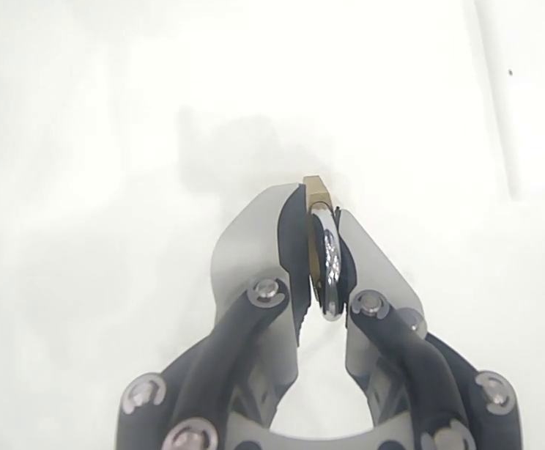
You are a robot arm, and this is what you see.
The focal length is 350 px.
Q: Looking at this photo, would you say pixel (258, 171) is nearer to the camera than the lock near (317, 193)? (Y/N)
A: N
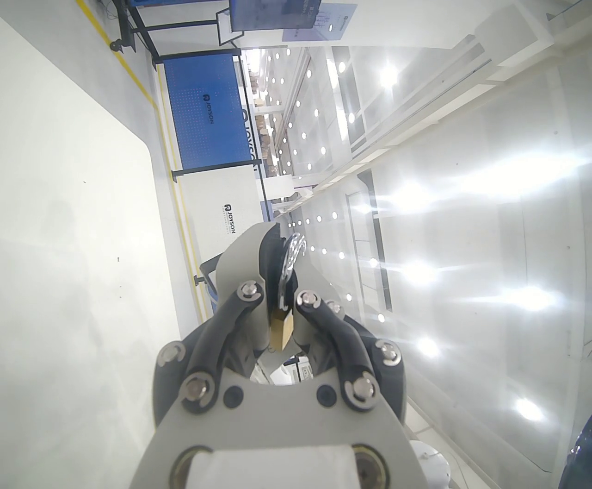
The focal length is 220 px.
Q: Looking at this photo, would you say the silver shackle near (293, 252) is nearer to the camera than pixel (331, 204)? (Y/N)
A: Y
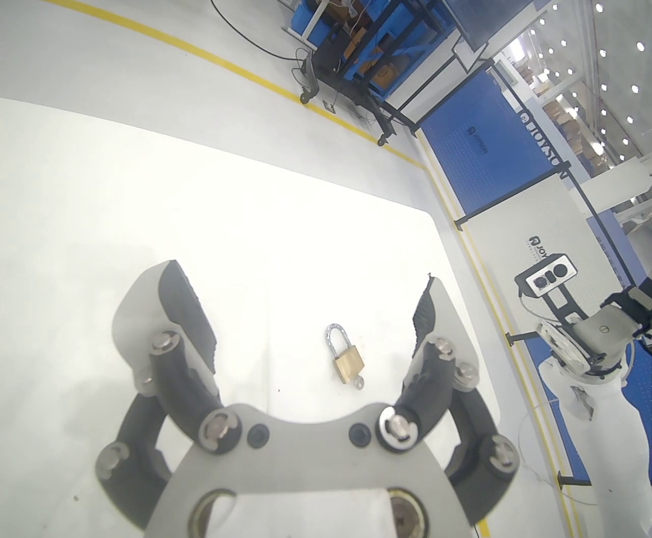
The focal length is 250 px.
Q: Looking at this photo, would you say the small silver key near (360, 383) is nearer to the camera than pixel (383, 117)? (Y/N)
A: Y
